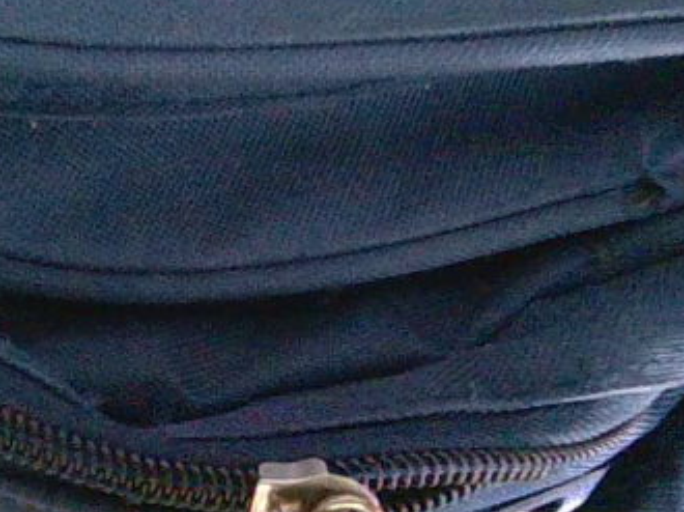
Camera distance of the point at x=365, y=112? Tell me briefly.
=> Depth: 122 mm.
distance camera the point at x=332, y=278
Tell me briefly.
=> Estimated at 119 mm.
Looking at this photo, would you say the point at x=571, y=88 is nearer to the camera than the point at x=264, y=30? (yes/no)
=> no
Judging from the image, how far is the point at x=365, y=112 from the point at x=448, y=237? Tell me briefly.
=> Around 22 mm, point to point.
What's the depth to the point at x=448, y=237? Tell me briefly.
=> Close to 123 mm.
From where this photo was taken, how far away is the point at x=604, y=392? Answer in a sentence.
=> The camera is 115 mm from the point at x=604, y=392.
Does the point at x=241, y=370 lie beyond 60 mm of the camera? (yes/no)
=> yes
